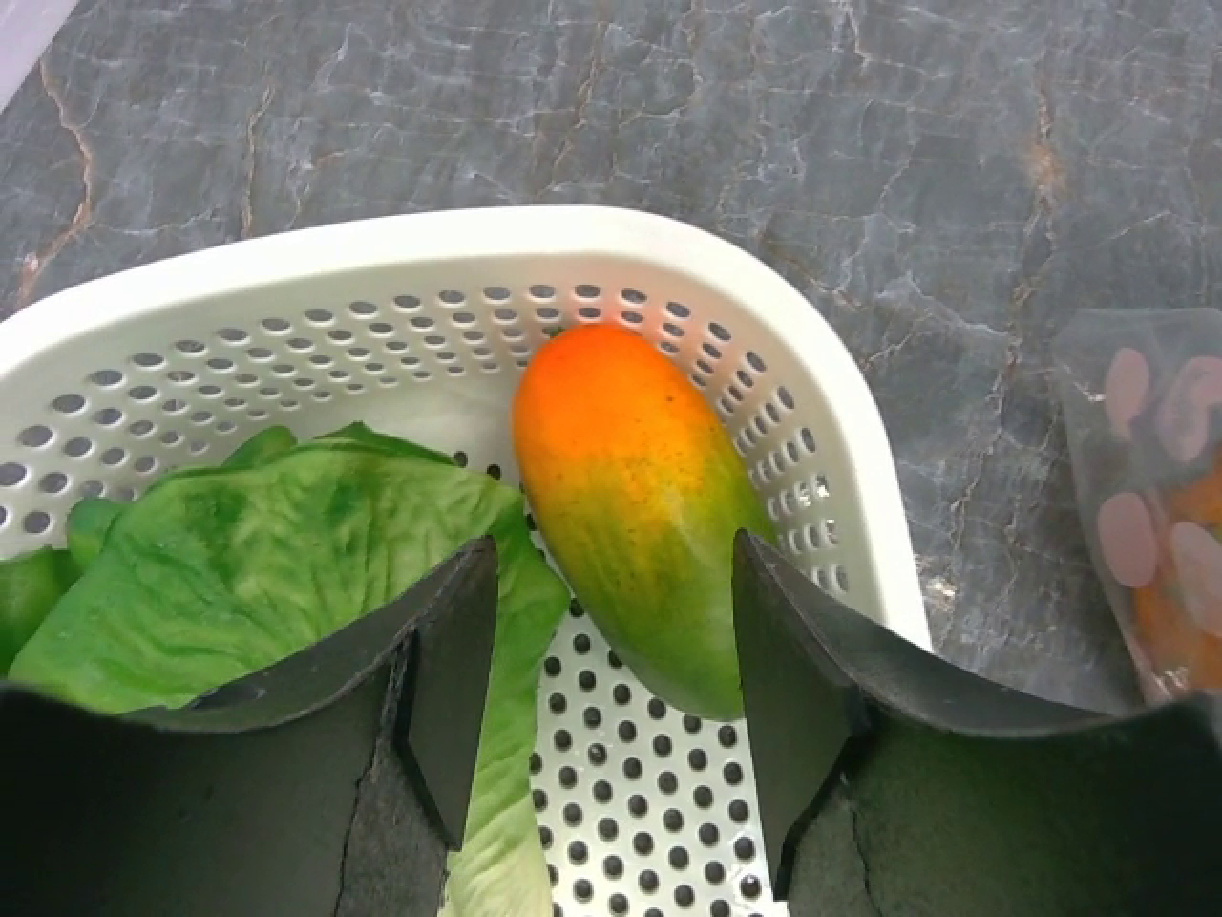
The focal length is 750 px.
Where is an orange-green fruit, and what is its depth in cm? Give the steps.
Location: (634, 472)
Endpoints: (563, 574), (745, 470)
Span in the image = √((745 − 563)² + (574 − 470)²) = 210 px
Physical span ≈ 5.6 cm
Distance = focal length × physical span / span in the image = 750 × 5.6 / 210 = 20.0 cm
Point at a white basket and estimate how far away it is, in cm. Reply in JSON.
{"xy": [396, 323], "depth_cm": 20.2}
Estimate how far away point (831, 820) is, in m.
0.079
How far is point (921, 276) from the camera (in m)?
0.257
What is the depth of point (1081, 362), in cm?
25.2
